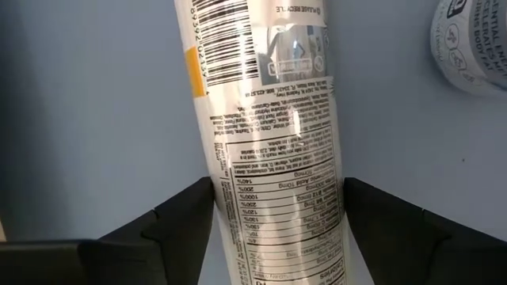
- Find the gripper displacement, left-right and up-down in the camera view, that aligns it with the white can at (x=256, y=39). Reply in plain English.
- The sideways and vertical offset from the gripper's axis to the white can at (x=256, y=39) is 0.010 m left and 0.059 m up.
